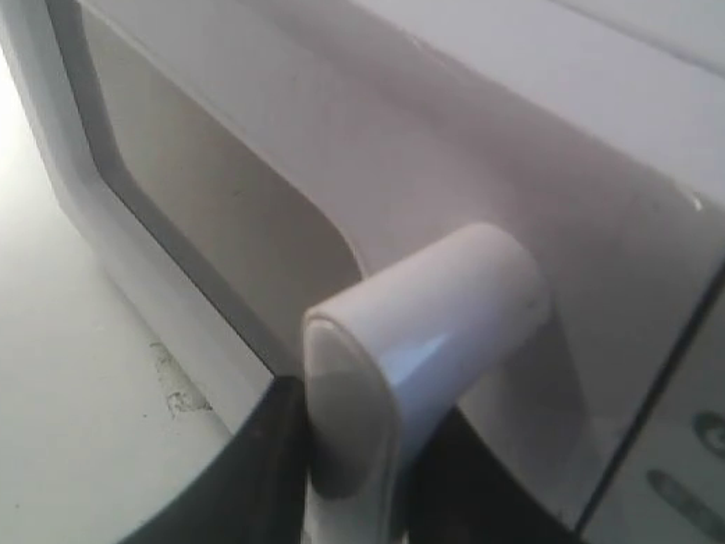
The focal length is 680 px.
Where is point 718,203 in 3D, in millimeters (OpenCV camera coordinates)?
(36, -7, 70)

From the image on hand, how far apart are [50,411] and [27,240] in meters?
0.134

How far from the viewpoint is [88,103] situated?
0.338 metres

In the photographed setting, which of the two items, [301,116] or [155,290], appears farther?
[155,290]

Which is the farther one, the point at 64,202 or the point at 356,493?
the point at 64,202

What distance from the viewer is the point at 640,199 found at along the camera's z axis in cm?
7.7

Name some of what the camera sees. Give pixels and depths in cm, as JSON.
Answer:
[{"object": "handle", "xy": [372, 422], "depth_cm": 8.9}]

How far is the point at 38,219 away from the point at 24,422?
15.5 centimetres

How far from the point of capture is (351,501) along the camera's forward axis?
10.2 cm

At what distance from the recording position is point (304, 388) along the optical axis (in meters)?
0.104

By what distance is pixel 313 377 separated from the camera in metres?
0.097

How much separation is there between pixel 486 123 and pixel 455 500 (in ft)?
0.156

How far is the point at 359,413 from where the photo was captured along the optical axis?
0.298 ft

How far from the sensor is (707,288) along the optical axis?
75 millimetres

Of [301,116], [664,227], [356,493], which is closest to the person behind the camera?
[664,227]

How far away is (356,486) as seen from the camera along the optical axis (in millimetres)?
99

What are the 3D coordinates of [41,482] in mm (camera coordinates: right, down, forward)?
(-149, 97, 323)

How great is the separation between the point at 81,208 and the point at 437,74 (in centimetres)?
31.1
